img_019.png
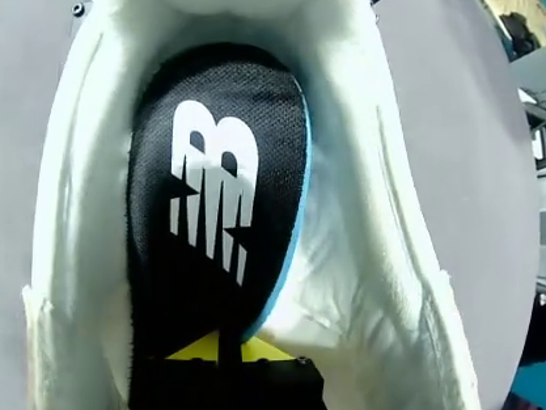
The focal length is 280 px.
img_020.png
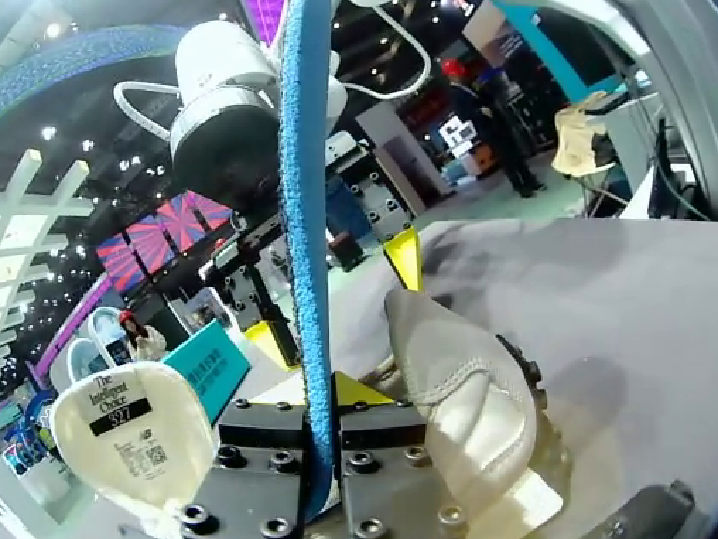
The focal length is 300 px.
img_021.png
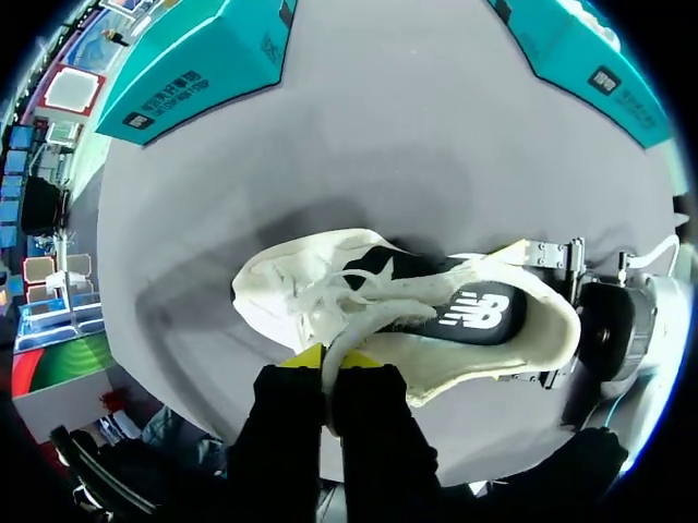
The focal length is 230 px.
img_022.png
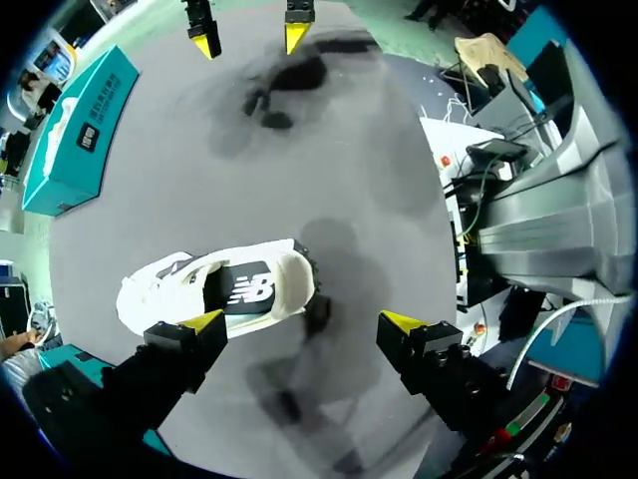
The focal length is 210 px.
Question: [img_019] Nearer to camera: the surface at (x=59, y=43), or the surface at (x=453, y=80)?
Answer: the surface at (x=59, y=43)

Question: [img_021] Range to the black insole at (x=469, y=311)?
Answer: 16.2 cm

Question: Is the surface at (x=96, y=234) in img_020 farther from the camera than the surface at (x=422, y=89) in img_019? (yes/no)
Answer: yes

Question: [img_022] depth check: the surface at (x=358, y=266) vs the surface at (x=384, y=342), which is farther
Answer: the surface at (x=358, y=266)

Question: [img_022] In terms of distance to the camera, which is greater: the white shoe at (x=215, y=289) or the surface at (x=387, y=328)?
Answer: the white shoe at (x=215, y=289)

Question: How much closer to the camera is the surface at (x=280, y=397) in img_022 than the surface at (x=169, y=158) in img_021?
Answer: 4.4 cm

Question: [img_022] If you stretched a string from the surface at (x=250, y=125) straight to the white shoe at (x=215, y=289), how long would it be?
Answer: 23.8 cm

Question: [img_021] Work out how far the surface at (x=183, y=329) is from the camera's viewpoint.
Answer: 29.7 cm

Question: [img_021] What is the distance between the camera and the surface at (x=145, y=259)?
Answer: 31.8 cm

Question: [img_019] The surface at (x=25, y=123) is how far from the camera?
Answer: 11.2 cm

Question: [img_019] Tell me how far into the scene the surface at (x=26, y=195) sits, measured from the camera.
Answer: 11.0 cm

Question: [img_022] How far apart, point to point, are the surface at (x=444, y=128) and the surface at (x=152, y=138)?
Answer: 80.2 cm

